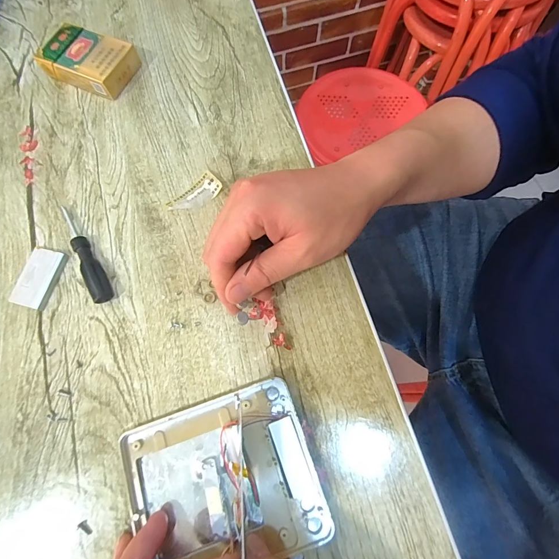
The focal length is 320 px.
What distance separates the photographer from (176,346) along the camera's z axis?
0.26 meters

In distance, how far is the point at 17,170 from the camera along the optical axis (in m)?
0.30

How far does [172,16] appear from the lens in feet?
1.14

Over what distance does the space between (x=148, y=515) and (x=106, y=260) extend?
195 mm

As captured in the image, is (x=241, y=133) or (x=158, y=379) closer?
(x=158, y=379)

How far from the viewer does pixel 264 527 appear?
8.62 inches

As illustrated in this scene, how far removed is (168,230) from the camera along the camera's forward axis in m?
0.28

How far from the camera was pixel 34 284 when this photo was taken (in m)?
0.27

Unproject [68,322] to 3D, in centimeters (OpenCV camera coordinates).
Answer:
(-17.6, 3.5, 26.3)

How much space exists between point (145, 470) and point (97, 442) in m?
0.04

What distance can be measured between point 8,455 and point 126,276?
15.4 centimetres

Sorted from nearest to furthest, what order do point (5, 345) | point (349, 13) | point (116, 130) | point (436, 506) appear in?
point (436, 506), point (5, 345), point (116, 130), point (349, 13)

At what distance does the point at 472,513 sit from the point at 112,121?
21.69 inches

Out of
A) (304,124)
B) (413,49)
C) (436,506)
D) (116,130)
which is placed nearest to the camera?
(436,506)

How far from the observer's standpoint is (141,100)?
12.55 inches

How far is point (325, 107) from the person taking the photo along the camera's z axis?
0.69 meters

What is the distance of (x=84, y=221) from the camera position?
285mm

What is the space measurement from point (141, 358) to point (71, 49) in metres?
0.32

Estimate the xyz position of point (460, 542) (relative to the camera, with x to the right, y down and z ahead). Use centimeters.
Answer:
(18.5, 26.9, 34.5)

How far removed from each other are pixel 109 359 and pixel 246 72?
30.8cm

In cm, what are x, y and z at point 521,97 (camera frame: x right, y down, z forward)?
(20.2, -15.3, 26.4)

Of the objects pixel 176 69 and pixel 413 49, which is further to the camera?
pixel 413 49

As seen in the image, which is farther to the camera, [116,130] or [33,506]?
[116,130]
